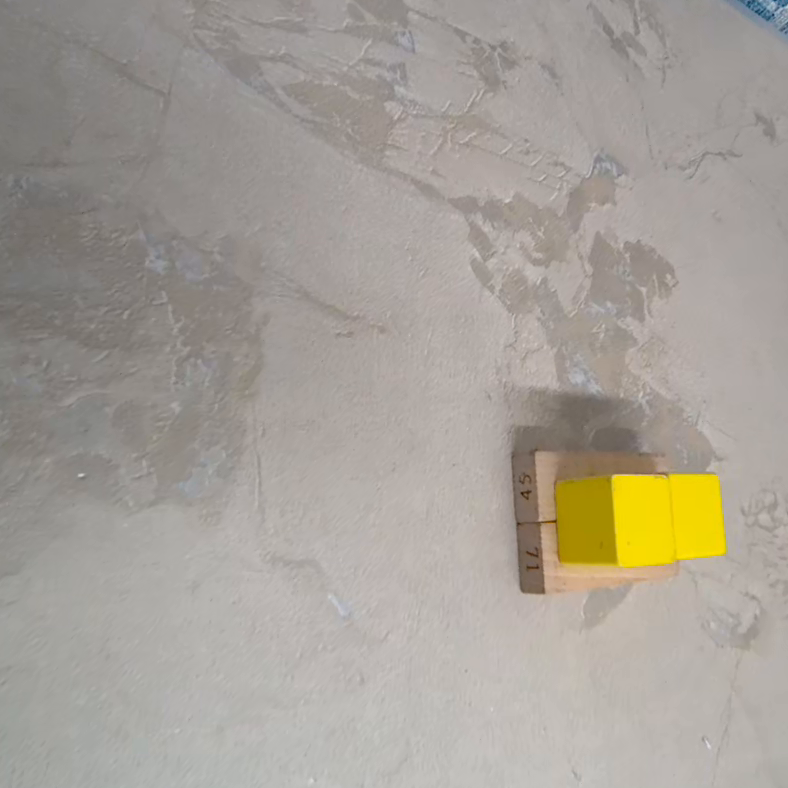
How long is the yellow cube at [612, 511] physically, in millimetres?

around 42 mm

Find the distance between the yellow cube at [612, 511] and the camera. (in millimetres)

around 231 mm

